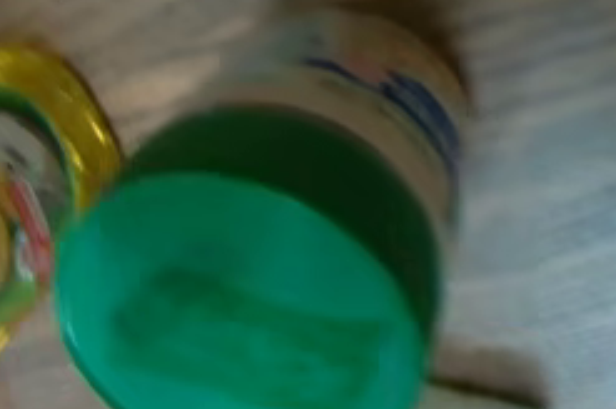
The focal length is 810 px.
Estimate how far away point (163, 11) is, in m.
0.205
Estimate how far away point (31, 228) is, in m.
0.190
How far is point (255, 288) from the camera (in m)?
0.130
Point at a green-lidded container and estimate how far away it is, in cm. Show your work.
Position in the image: (255, 258)
Opposite edges: (96, 205), (442, 270)
Size in the image = sqrt((442 - 96)**2 + (270 - 205)**2) = 352 px
True size ~ 5.8 cm
Depth = focal length * true size / size in the image = 810 * 5.8 / 352 = 13.3 cm
